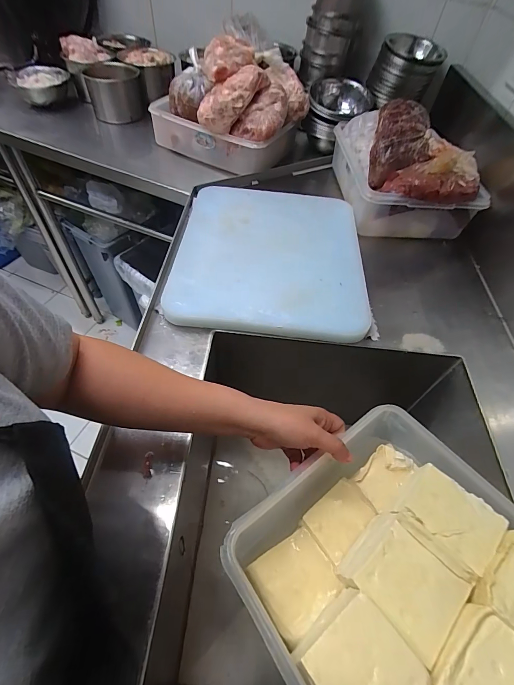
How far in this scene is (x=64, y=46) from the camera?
3.401 ft

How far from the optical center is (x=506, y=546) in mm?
305

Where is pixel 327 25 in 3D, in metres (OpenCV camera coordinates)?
(0.192, -0.863, 0.880)

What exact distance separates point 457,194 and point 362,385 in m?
0.401

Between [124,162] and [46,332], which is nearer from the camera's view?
[46,332]

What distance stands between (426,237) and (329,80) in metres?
0.566

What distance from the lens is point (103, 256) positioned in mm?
1186

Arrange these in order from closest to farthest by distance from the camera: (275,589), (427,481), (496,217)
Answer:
(275,589)
(427,481)
(496,217)

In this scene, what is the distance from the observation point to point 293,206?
70.8 centimetres

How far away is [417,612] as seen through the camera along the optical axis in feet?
0.894

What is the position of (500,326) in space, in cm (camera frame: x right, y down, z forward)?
(43.7, -2.9, 58.5)

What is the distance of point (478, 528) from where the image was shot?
0.318 meters

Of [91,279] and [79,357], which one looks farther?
[91,279]

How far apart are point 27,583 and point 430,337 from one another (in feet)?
1.903

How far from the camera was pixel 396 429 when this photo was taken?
410 mm

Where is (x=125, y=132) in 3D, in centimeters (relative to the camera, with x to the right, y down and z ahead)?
(-41.2, -66.1, 102.4)

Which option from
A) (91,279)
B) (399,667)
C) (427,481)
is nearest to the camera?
(399,667)

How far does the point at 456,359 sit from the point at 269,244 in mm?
381

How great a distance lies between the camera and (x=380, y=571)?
0.289 metres

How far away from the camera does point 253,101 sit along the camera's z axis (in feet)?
2.484

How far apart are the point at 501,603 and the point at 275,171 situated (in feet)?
2.876

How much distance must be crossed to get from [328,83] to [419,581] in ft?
3.675

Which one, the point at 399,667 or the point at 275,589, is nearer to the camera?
the point at 399,667
